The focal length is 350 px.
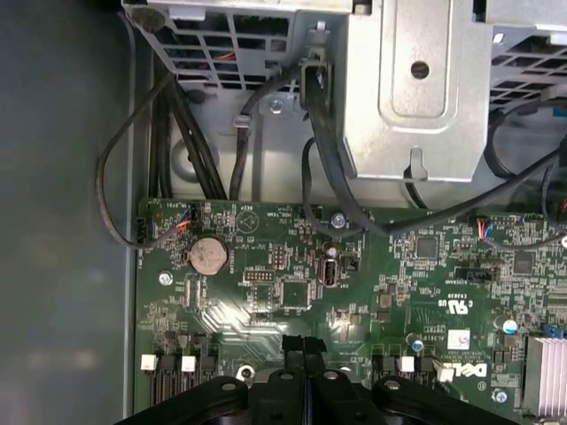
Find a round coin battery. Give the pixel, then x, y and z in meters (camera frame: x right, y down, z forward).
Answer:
(205, 255), at (-0.042, 0.021, 0.189)

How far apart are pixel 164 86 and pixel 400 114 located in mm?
135

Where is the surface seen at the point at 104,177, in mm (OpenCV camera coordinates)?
(-80, -18, 156)

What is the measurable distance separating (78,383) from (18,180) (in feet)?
0.294

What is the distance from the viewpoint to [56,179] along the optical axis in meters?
0.120

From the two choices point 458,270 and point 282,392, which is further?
point 458,270

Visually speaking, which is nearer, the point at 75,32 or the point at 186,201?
the point at 75,32

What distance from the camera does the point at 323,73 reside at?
0.135 m

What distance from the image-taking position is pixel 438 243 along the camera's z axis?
0.201m

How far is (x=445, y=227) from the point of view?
201 millimetres

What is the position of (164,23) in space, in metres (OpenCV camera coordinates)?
(-0.042, -0.069, 0.124)

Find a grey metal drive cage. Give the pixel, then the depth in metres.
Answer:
[416, 88], 0.114 metres

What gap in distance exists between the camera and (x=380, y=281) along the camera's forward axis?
20.0cm

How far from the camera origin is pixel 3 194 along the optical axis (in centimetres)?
9.5

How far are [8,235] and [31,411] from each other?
0.060m

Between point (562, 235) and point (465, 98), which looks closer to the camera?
point (465, 98)

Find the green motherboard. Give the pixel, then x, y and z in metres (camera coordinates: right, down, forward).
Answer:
(292, 293), at (0.005, 0.043, 0.199)

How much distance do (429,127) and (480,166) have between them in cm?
12.4

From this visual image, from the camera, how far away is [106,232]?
0.533ft

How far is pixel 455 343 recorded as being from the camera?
0.667ft
